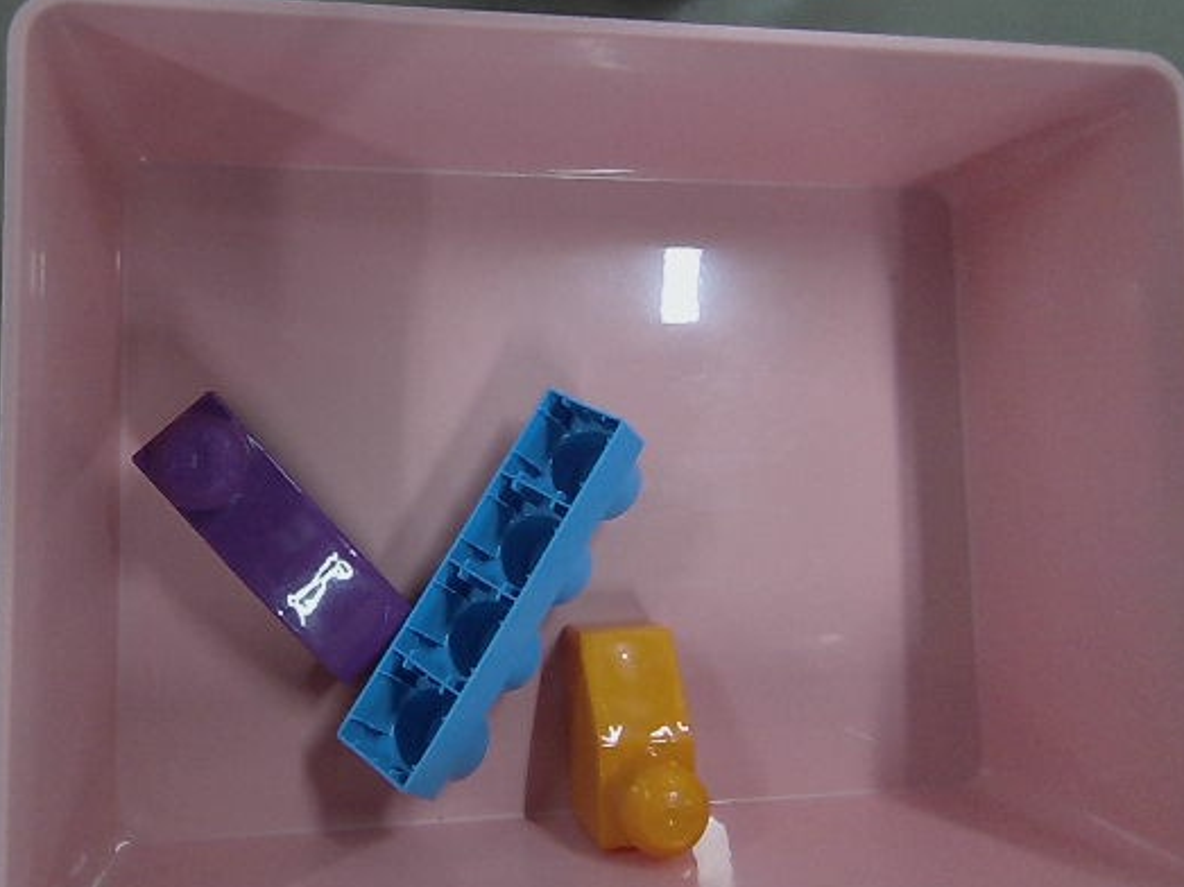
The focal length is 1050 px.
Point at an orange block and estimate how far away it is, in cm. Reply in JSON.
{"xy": [641, 797], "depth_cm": 30.9}
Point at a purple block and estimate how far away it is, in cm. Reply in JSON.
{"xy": [207, 464], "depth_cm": 31.4}
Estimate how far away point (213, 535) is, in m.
0.316
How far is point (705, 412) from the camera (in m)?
0.379
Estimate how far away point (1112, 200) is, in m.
0.324
